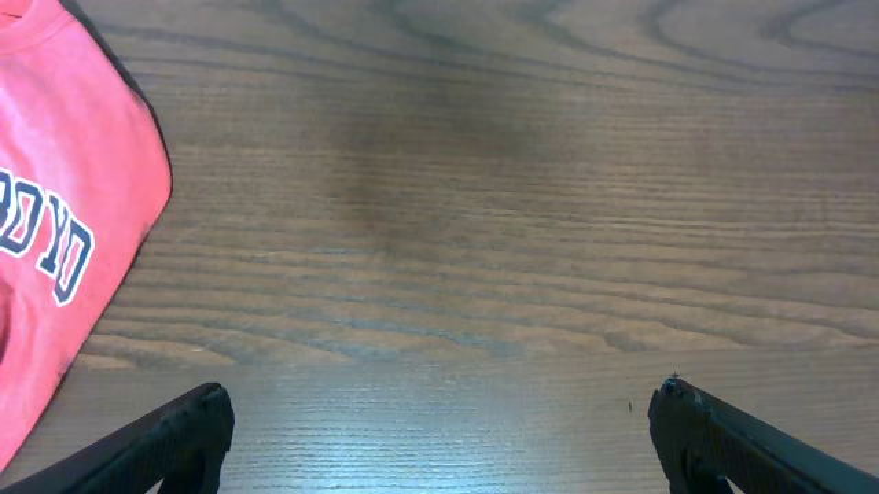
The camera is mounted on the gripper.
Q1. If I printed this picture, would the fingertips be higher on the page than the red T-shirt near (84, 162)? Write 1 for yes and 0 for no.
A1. 0.

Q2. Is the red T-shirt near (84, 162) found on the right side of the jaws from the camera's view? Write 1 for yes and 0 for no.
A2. 0

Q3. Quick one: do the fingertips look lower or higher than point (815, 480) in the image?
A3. Higher.

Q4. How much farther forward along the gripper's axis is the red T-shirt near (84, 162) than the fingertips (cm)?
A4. 19.2 centimetres forward.

